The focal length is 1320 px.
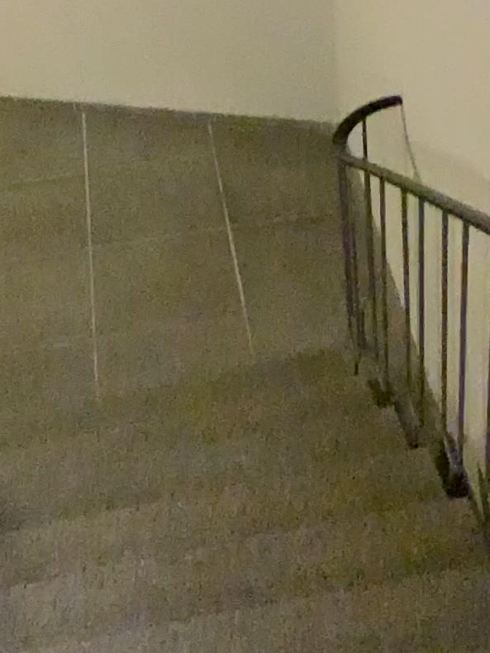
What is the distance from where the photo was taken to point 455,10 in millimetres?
3209

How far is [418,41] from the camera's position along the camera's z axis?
145 inches

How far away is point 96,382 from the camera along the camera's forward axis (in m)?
4.70

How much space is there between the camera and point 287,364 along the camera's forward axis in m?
4.64

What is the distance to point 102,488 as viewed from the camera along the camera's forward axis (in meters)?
3.80

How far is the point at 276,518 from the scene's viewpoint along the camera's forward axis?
11.2 ft

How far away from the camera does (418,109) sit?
3.82 metres
